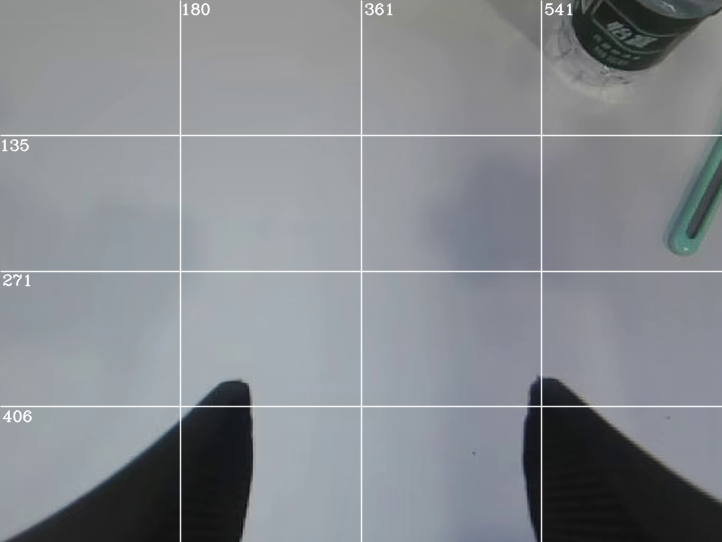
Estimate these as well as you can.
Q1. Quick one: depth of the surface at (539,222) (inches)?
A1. approximately 13.6 inches

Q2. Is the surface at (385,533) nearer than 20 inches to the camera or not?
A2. yes

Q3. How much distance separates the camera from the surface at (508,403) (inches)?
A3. approximately 13.1 inches

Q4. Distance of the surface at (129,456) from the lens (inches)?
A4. approximately 12.7 inches

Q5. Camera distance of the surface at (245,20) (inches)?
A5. approximately 14.0 inches

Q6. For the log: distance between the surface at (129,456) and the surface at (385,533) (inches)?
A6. approximately 5.3 inches

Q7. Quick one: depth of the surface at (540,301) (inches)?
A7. approximately 13.3 inches

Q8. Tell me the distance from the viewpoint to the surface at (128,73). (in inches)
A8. approximately 13.7 inches

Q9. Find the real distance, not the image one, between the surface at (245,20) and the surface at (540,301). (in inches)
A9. approximately 9.0 inches

